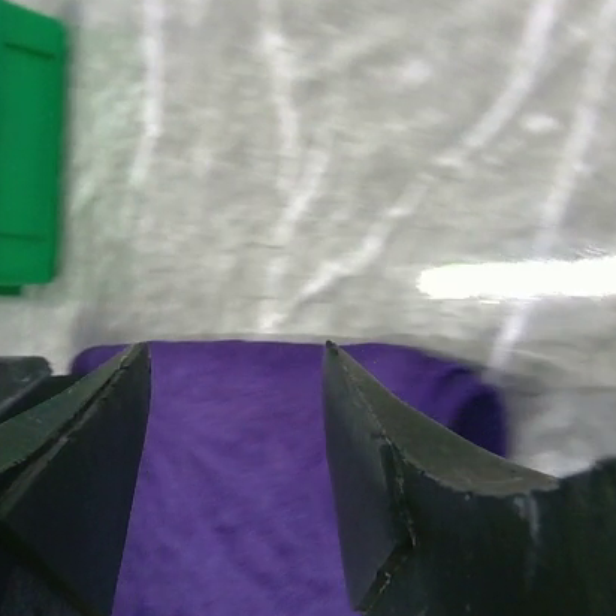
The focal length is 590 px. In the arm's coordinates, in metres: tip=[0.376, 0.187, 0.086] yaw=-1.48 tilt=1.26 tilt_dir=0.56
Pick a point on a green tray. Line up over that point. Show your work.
Green tray: pixel (5, 71)
Spot straight below the gripper: (400, 363)
Offset right in the image ≈ -0.325 m
Offset up in the image ≈ 0.223 m
Image right, in the arm's axes = (cos(yaw), sin(yaw)) = (cos(-1.48), sin(-1.48)) = (0.091, -0.996)
Image up, in the arm's axes = (-sin(yaw), cos(yaw)) = (0.996, 0.091)
Move = offset right × image right + offset up × image up = -0.325 × (0.091, -0.996) + 0.223 × (0.996, 0.091) = (0.193, 0.344) m
Goal = tip + move = (0.376, 0.187) + (0.193, 0.344) = (0.569, 0.531) m
Length of the move = √(0.193² + 0.344²) = 0.394 m
Lined up already (within 0.02 m)? 0.394 ≥ 0.02, so no
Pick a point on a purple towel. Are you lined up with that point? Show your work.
Purple towel: pixel (231, 559)
Spot straight below the gripper: (400, 363)
Offset right in the image ≈ -0.100 m
Offset up in the image ≈ -0.084 m
Image right, in the arm's axes = (cos(yaw), sin(yaw)) = (cos(-1.48), sin(-1.48)) = (0.091, -0.996)
Image up, in the arm's axes = (-sin(yaw), cos(yaw)) = (0.996, 0.091)
Move = offset right × image right + offset up × image up = -0.100 × (0.091, -0.996) + (-0.084) × (0.996, 0.091) = (-0.093, 0.092) m
Goal = tip + move = (0.376, 0.187) + (-0.093, 0.092) = (0.283, 0.279) m
Length of the move = √((-0.093)² + 0.092²) = 0.131 m
Lined up (within 0.02 m)? 0.131 ≥ 0.02, so no
